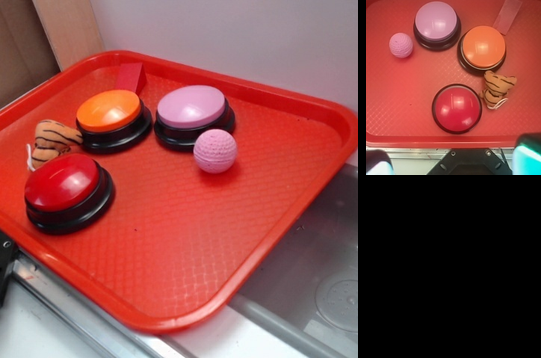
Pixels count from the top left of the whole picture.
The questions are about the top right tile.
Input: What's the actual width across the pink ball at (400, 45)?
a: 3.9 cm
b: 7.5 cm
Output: a
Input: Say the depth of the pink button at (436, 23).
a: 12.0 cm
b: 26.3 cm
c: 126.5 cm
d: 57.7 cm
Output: b
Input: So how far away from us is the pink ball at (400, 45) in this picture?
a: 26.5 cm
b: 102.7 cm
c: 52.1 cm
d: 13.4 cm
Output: a
